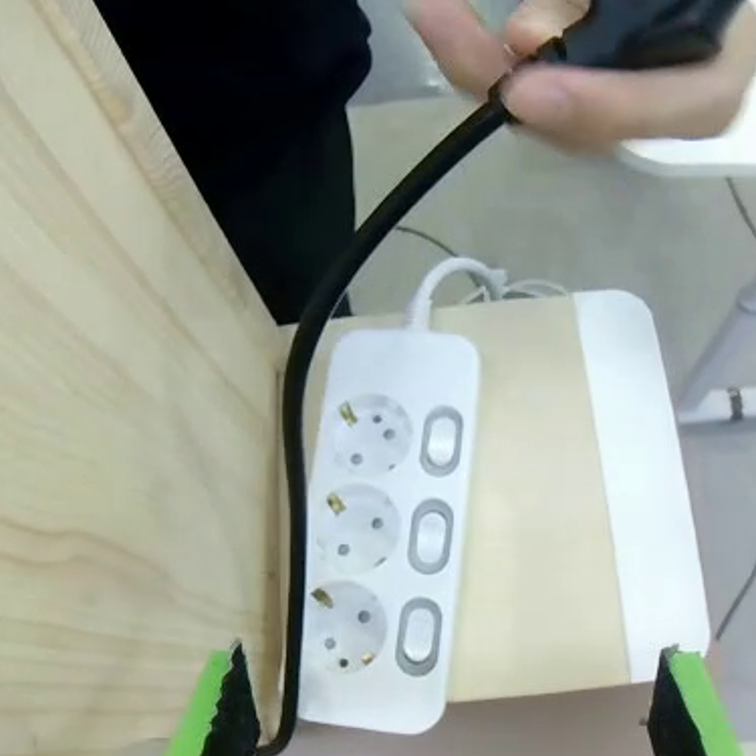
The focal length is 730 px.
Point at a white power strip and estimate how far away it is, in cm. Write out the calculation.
Location: (396, 422)
Endpoints: (365, 729), (404, 332)
Size in pixels = √((404 - 365)² + (729 - 332)²) = 399 px
Actual size ≈ 17.6 cm
Distance from the camera = focal length × actual size / size in pixels = 730 × 17.6 / 399 = 32.2 cm
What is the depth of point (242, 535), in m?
0.294
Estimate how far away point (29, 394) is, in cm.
14.6
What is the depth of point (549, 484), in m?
0.348
